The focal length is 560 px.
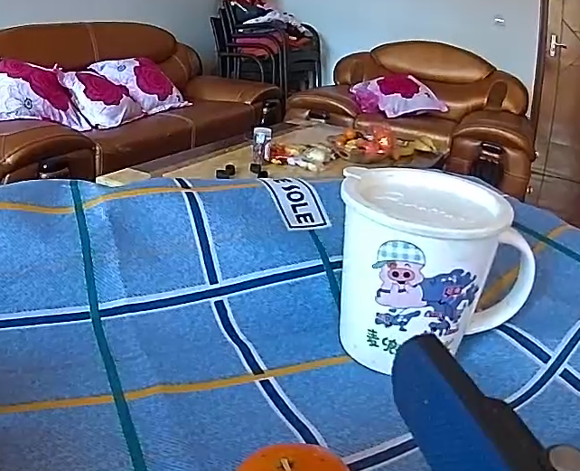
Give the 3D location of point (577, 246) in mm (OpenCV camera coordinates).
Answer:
(208, 12, 359)

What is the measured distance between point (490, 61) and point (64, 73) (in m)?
2.97

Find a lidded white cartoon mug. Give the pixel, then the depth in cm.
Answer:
(417, 268), 27.7 cm

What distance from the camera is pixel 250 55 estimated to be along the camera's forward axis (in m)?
3.86

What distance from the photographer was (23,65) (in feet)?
7.30

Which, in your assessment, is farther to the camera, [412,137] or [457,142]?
[457,142]

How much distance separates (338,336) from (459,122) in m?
3.18

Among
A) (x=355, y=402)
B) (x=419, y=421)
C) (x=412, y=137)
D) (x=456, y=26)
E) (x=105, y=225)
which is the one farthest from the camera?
(x=456, y=26)

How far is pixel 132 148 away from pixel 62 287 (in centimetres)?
214.8

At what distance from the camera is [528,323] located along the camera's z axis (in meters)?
0.32

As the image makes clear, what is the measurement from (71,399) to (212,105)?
10.058ft

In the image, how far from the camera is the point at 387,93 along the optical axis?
10.933 ft

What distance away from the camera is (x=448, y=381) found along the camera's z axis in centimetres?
9.4

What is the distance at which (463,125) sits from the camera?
312.7 cm

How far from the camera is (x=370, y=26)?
13.247ft

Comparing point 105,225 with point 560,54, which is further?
point 560,54

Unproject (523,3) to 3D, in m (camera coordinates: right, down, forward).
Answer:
(1.812, -1.613, 3.598)

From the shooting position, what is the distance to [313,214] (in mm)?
406
